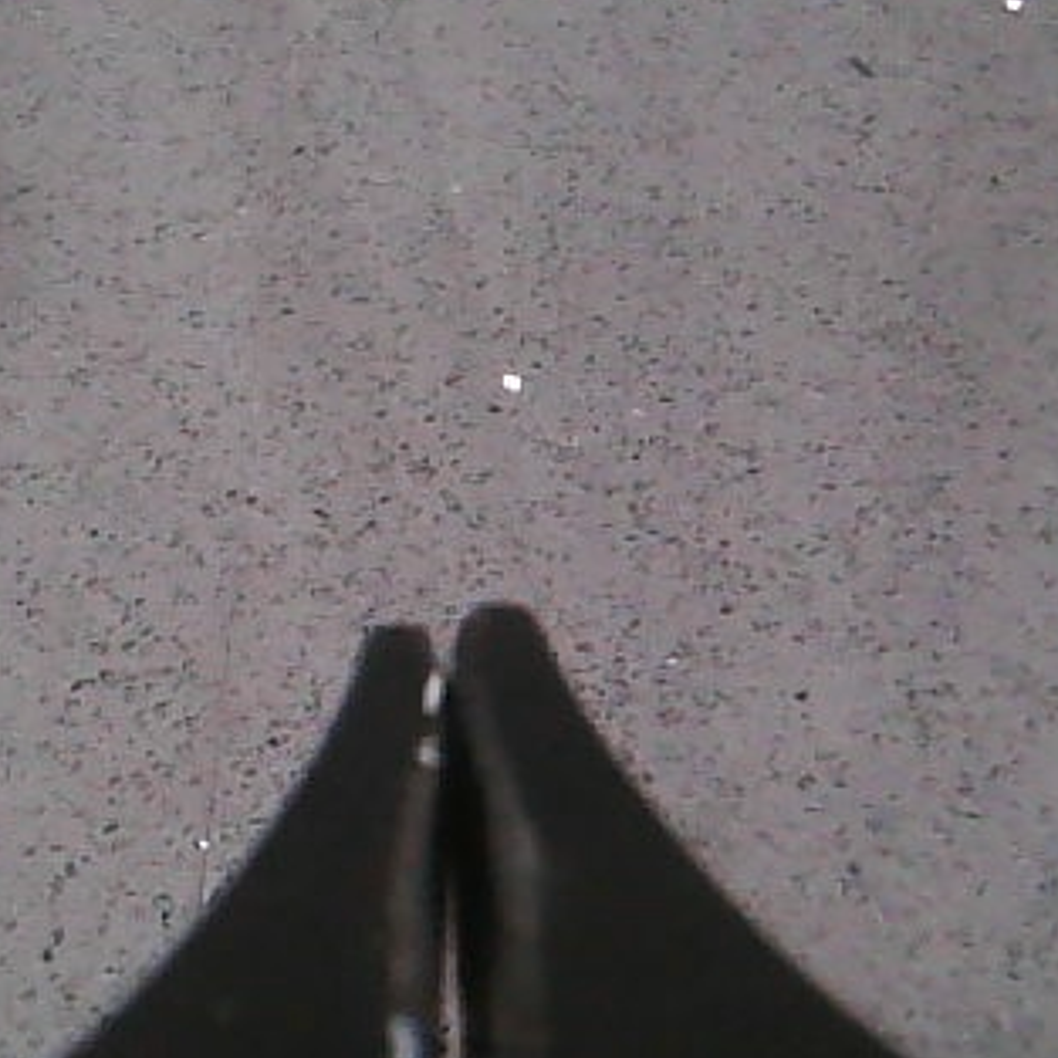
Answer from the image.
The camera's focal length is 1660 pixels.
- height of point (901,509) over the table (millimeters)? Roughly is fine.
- About 0mm.
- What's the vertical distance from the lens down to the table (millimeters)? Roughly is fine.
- About 307mm.
